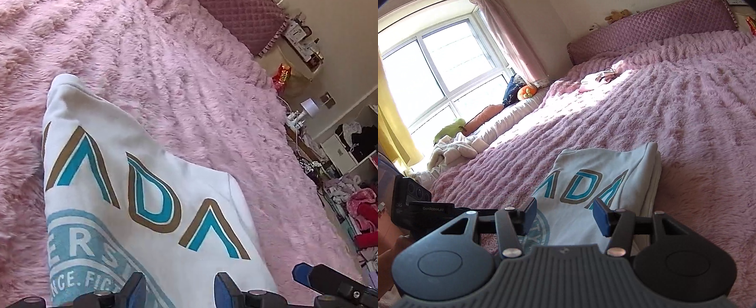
Tell me the distance from the viewpoint to the point at (319, 230). Looks like 73.5 cm.
Please estimate how far the point at (315, 231) lies from the point at (335, 120). Close to 233.6 cm.
Given the point at (315, 231) and the point at (65, 206), return the one closer to the camera. That would be the point at (65, 206).
Estimate the distance that separates the point at (277, 106) and the point at (319, 230). Just about 90.7 cm.
